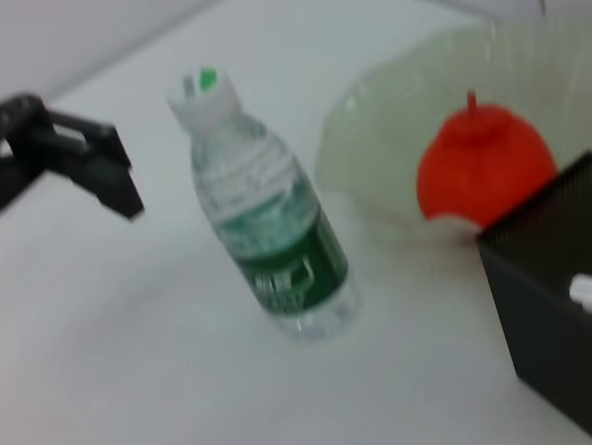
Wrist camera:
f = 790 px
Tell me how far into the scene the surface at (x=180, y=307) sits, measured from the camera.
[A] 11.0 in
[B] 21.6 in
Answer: [B]
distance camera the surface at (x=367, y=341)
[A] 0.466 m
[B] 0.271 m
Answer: [A]
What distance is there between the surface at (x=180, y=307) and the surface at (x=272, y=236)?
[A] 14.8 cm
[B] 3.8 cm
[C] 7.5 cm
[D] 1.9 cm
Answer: [A]
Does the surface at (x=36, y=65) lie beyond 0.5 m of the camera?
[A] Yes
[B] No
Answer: [A]
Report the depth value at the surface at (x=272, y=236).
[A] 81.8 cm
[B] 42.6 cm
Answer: [B]
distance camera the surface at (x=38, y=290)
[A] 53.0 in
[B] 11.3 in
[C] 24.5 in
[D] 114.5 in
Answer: [C]
